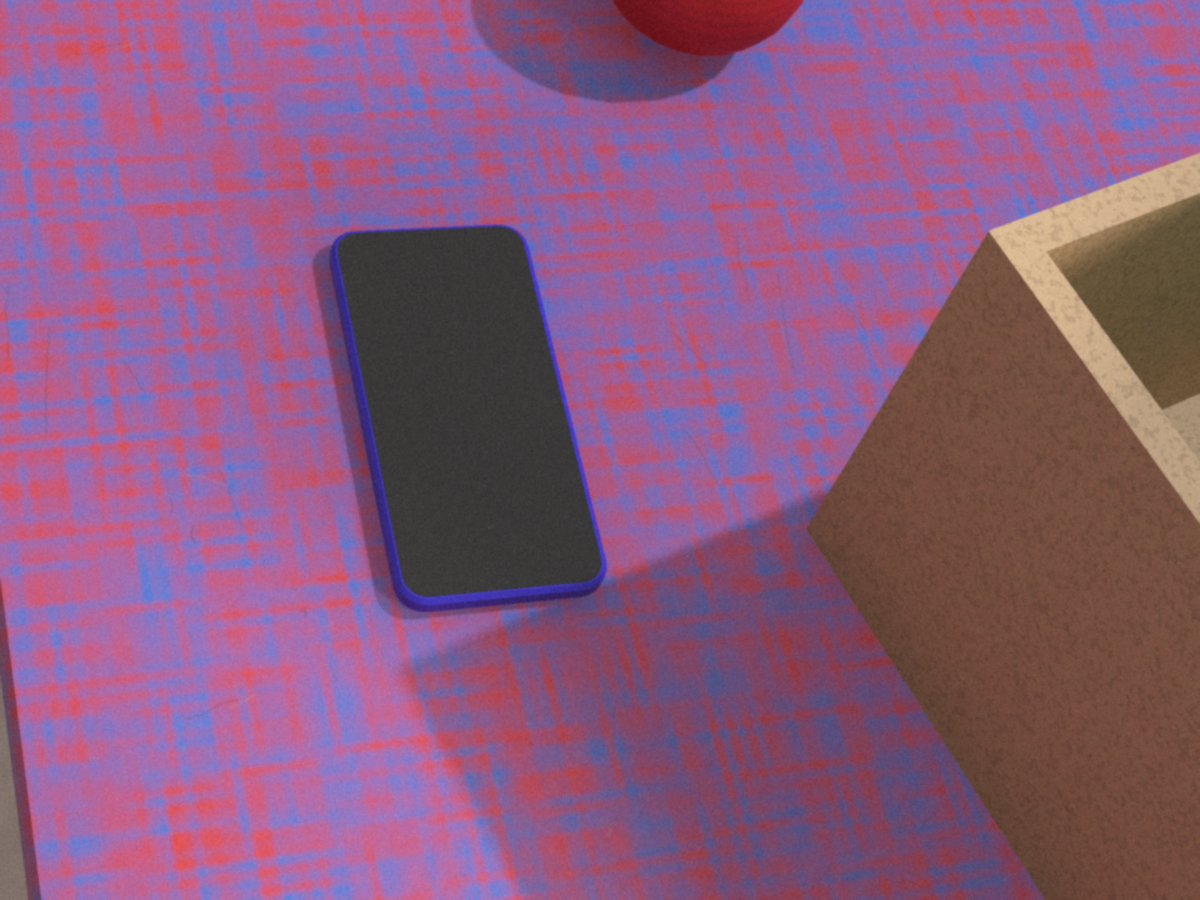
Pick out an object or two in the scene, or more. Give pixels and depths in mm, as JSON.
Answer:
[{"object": "phone", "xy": [464, 418], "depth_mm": 761}]

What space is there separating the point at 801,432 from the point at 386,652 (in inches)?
6.77

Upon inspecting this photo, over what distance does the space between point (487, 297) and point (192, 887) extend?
0.754 feet

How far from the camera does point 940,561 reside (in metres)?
0.714

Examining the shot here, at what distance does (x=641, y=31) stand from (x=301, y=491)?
232 mm

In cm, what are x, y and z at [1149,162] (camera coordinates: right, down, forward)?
(21.5, -11.2, 90.3)

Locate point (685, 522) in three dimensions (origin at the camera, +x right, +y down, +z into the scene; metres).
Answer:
(0.028, 0.024, 0.769)

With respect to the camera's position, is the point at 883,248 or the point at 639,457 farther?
the point at 883,248

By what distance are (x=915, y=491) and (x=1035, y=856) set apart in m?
0.121

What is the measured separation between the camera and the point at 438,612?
0.731 m

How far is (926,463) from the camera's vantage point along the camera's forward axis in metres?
0.703

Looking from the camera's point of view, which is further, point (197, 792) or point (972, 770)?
point (972, 770)

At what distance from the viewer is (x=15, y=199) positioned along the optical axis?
776 millimetres

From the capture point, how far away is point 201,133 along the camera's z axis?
807 millimetres

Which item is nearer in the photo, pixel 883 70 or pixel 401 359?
pixel 401 359

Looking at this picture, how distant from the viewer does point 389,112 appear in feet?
2.727

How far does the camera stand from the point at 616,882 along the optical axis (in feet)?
2.287

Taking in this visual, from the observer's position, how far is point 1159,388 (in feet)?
2.661
